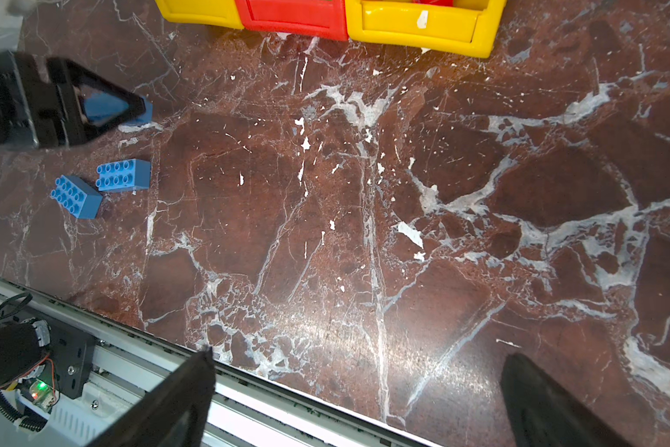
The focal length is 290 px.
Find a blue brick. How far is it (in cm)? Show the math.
Position in the image: (80, 199)
Endpoints: (55, 181), (97, 211)
Size in the image = √((97 - 55)² + (211 - 181)²) = 52 px
Real size ≈ 7.0 cm
Distance = focal length · real size / size in the image = 290 · 7.0 / 52 = 39.0 cm
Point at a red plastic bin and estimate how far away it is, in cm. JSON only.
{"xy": [273, 13], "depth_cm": 27.8}
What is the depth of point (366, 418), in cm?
25.7
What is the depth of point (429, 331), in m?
0.241
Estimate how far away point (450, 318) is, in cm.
23.7
